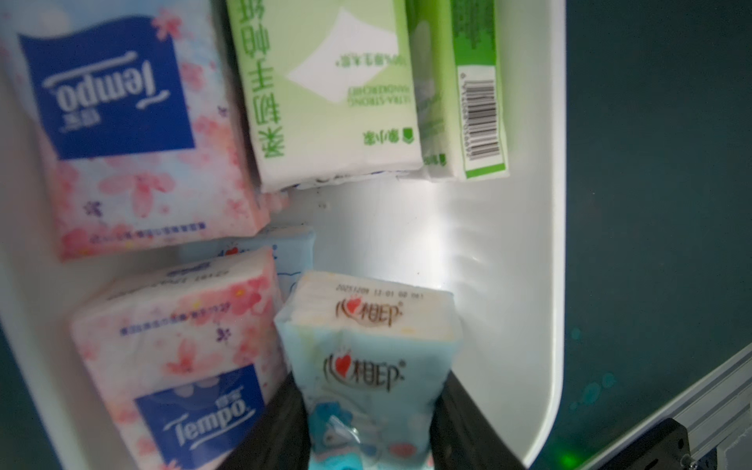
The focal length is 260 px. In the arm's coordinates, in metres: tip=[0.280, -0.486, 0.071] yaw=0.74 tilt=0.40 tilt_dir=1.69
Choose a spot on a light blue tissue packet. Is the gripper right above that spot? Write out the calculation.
Light blue tissue packet: at (366, 358)
Spot straight below the gripper: (373, 378)
Gap right in the picture ≈ -0.007 m
Gap up in the picture ≈ 0.024 m
Picture right, in the arm's axes = (cos(yaw), sin(yaw)) = (cos(0.74), sin(0.74)) = (0.738, 0.674)
Picture up, in the arm's axes = (-sin(yaw), cos(yaw)) = (-0.674, 0.738)
Move = gap right * picture right + gap up * picture up = -0.007 * (0.738, 0.674) + 0.024 * (-0.674, 0.738) = (-0.021, 0.013) m
Goal = tip + move = (0.280, -0.486) + (-0.021, 0.013) = (0.259, -0.473) m
Length of the move = sqrt((-0.021)^2 + 0.013^2) = 0.025 m
Lined up (within 0.02 m)? 0.025 >= 0.02, so no
